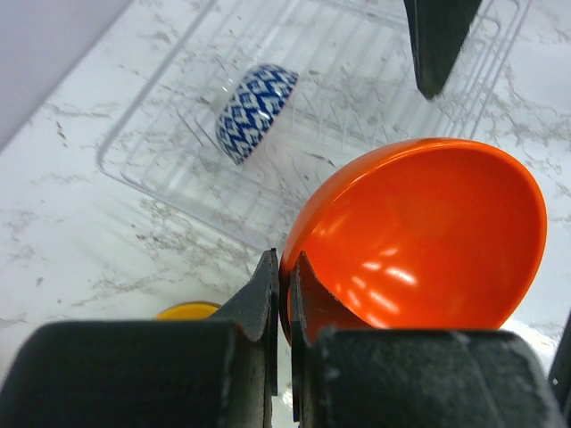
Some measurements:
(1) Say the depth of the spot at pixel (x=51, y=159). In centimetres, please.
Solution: 46.1 cm
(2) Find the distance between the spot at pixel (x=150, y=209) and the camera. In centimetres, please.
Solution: 42.8 cm
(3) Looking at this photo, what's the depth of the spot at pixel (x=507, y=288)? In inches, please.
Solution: 6.2 in
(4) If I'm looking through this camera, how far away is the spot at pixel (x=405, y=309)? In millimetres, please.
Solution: 175 mm
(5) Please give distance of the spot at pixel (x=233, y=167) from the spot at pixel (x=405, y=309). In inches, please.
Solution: 12.2 in
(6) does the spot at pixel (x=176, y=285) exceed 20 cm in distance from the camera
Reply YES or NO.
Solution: YES
